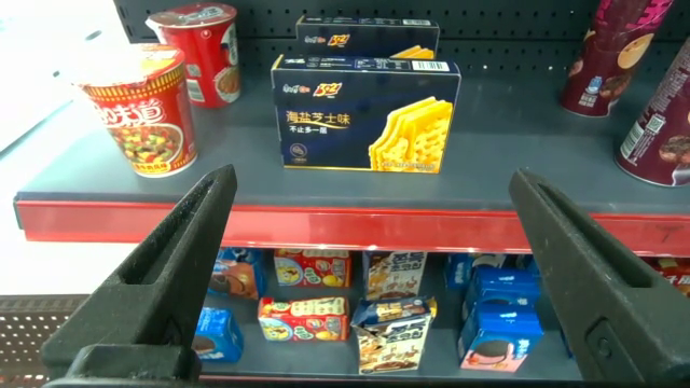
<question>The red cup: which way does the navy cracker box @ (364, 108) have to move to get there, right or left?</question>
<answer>left</answer>
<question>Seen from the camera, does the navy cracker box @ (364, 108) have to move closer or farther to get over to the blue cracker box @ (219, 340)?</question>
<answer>farther</answer>
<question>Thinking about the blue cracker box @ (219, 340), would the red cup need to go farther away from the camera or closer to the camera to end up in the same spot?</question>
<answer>farther</answer>
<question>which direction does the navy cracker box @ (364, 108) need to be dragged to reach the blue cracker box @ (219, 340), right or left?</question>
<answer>left</answer>
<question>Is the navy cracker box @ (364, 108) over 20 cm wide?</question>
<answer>no</answer>
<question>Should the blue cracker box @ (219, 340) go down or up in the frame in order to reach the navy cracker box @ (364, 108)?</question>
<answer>up</answer>
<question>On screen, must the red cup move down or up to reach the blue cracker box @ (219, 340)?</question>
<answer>down</answer>
